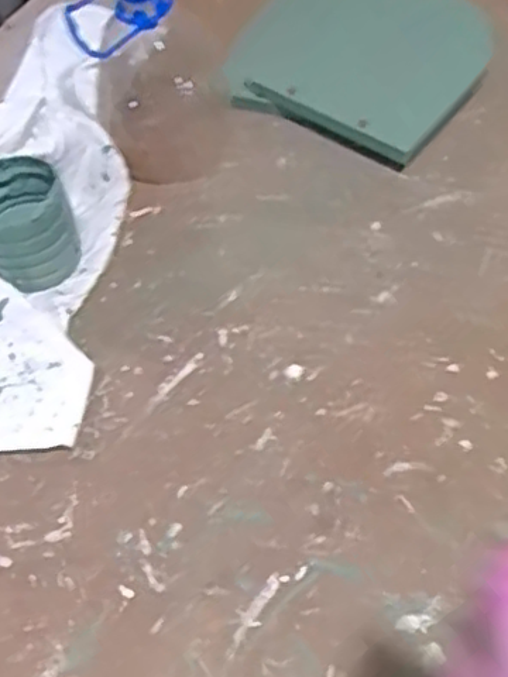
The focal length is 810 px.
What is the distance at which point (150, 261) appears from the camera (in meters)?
0.582

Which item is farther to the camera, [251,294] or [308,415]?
[251,294]

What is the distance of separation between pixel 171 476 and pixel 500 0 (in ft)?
1.711

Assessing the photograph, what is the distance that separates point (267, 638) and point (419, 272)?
0.271 meters

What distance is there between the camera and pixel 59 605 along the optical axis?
0.435m

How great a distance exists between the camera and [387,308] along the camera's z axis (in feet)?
1.794

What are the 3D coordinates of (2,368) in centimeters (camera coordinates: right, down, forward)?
(-16.5, 2.0, 52.8)

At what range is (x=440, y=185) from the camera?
1.994ft

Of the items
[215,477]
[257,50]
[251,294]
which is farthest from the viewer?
[257,50]

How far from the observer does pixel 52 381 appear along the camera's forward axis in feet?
1.710

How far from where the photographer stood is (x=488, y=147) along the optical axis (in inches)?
24.59

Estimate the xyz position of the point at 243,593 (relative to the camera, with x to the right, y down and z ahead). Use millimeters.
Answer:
(-6, 140, 433)

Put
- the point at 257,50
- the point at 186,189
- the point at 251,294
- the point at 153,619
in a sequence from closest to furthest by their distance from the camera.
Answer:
1. the point at 153,619
2. the point at 251,294
3. the point at 186,189
4. the point at 257,50

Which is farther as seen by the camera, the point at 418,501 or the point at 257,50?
the point at 257,50

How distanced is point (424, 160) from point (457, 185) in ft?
0.105

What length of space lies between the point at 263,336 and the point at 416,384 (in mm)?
104

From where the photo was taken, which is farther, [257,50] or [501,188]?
[257,50]

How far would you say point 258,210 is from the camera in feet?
1.961

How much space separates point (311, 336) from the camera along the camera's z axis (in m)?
0.533

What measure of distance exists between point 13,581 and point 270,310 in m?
0.237

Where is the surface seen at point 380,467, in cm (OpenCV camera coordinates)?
(7.5, 7.7, 47.8)

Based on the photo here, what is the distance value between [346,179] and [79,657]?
0.378 metres

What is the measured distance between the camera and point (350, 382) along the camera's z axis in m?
0.511
